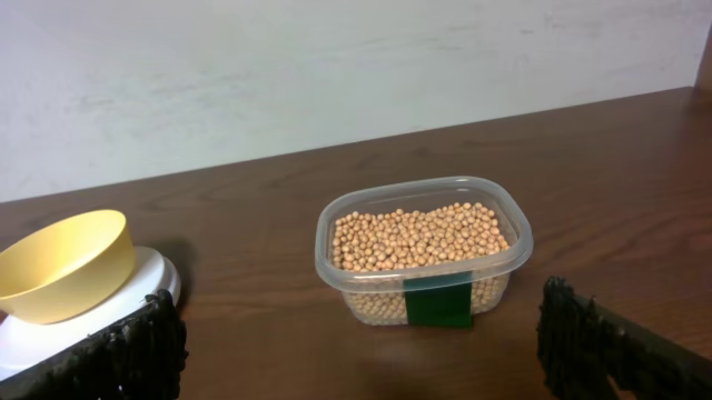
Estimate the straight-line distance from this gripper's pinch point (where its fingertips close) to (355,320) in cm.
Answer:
21.9

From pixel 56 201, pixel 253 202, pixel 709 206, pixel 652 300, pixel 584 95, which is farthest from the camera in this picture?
pixel 56 201

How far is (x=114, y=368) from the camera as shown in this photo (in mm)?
68

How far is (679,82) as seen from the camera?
1.915 feet

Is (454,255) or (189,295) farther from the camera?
(189,295)

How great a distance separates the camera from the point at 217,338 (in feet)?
1.025

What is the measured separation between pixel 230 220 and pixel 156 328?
409 millimetres

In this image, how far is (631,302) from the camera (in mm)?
270

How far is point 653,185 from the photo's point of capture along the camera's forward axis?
381mm

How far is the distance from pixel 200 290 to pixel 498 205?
11.78 inches

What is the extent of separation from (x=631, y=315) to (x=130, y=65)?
66.8 cm

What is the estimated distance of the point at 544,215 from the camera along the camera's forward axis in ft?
1.218

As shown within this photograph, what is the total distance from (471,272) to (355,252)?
95 millimetres

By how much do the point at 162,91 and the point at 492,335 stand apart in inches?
22.18

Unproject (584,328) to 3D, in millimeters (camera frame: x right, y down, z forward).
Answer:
(50, 28, 77)

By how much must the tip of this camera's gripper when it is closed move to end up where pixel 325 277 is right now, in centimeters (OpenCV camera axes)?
(-1.9, 2.2, 16.5)

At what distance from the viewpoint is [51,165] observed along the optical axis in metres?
0.619

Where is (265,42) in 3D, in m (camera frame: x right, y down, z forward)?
(-0.128, -0.229, 0.528)

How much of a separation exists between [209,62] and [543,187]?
0.491 metres

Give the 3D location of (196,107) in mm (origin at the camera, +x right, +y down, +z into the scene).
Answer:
(-250, -146, 576)

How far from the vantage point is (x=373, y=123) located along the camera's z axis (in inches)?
23.76

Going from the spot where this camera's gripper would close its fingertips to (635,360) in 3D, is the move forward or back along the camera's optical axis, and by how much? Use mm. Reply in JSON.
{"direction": "back", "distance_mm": 31}

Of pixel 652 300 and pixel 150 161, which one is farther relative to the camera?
pixel 150 161

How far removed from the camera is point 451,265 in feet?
0.790

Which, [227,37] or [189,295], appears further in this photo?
[227,37]

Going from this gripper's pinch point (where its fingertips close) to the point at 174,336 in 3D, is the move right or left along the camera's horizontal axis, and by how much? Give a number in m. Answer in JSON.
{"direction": "left", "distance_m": 0.044}

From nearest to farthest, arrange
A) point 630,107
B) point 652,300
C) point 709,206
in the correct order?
point 652,300, point 709,206, point 630,107
